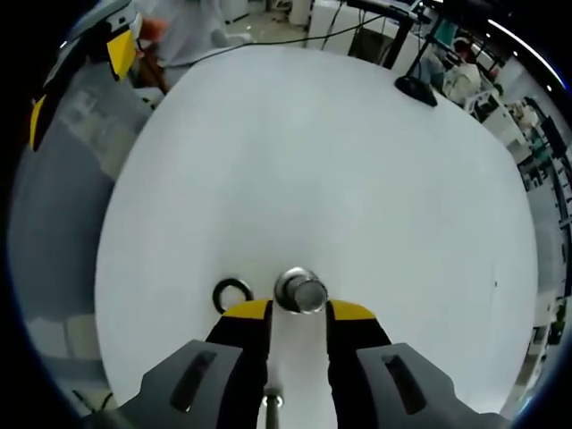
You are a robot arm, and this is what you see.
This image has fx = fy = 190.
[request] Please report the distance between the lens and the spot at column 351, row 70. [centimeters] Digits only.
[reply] 27.5
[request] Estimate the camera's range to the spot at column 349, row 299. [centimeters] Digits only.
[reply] 14.8
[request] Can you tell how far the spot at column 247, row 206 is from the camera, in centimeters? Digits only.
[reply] 16.7
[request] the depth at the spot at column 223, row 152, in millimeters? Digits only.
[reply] 184
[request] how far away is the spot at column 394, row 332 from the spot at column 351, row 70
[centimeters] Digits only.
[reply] 42.4
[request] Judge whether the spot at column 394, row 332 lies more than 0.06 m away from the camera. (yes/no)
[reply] Yes.
